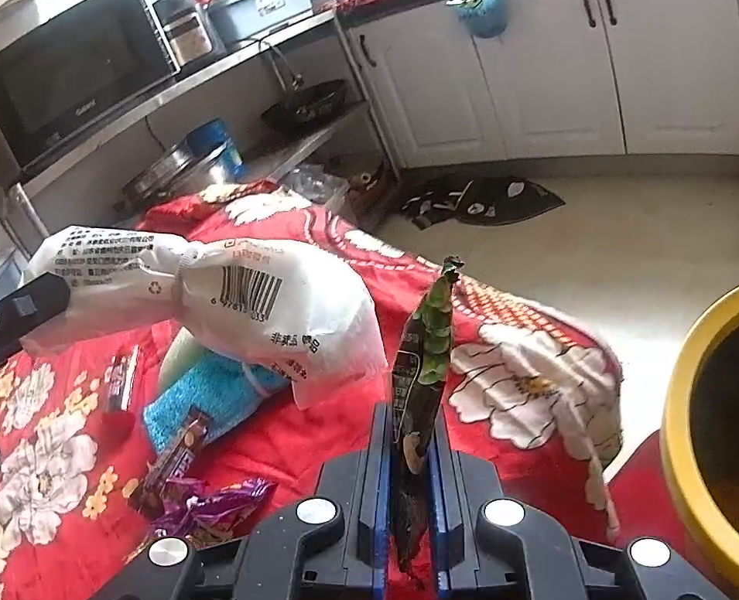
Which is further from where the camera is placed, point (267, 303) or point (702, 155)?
point (702, 155)

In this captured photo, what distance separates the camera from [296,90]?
1.722m

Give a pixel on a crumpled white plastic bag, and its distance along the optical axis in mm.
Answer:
[256, 296], 179 mm

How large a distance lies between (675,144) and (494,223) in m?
0.648

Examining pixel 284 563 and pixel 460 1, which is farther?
pixel 460 1

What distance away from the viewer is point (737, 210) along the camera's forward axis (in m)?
1.026

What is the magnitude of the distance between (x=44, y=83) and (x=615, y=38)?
55.95 inches

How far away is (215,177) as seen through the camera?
1140 millimetres

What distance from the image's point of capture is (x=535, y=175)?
1529 mm

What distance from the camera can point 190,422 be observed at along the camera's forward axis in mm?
294

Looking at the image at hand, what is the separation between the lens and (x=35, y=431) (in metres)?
0.389

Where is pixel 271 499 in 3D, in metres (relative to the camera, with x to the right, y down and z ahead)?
(-0.059, 0.115, 0.255)

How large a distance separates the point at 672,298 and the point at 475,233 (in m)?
0.659

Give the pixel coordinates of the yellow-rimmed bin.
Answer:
(704, 335)

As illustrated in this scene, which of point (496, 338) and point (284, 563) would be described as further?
point (496, 338)

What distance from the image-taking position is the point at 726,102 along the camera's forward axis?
98.6 centimetres

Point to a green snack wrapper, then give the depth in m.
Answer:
(422, 359), 0.104 m

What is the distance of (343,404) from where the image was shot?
0.288m

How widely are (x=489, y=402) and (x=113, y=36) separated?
1003 mm

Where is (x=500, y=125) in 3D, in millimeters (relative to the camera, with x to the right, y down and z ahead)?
(426, -582, 1461)
